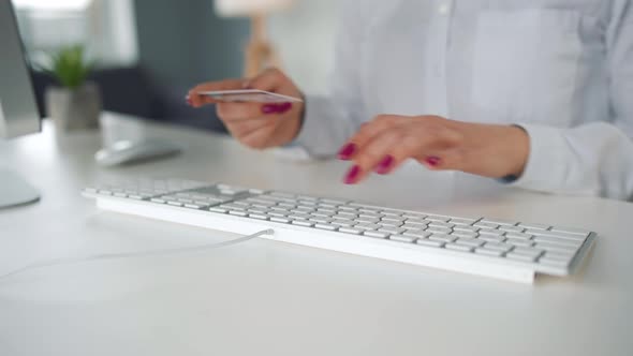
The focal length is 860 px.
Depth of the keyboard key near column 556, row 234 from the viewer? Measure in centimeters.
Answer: 58.9 cm
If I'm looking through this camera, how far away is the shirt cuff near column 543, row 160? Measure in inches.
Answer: 28.2 in
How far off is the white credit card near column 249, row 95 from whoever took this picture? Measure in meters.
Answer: 0.757 m
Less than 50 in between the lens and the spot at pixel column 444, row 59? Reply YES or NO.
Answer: YES
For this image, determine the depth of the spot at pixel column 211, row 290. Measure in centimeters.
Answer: 56.1 cm
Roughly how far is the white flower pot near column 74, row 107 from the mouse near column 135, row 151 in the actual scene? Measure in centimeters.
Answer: 29.4 cm
